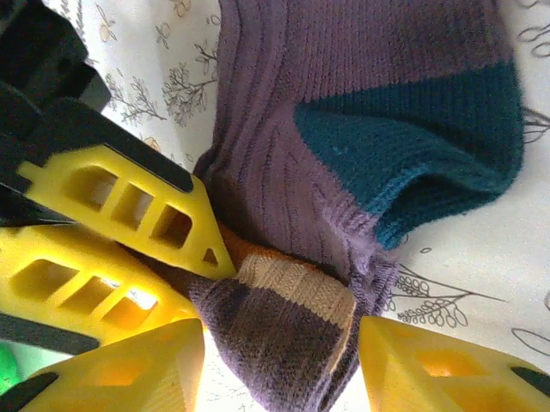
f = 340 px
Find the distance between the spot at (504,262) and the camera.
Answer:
0.080 metres
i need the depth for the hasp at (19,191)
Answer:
No hasp in view, so I can't say.
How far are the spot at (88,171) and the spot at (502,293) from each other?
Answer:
0.109 metres
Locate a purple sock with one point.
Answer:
(284,129)
